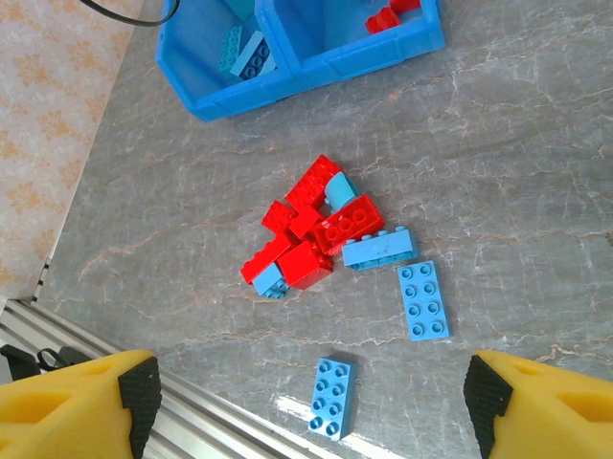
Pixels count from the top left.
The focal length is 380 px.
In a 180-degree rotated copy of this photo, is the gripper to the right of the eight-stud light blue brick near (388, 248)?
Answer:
Yes
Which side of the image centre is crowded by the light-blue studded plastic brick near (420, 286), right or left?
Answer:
Right
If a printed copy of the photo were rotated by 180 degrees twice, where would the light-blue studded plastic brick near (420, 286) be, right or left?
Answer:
Right
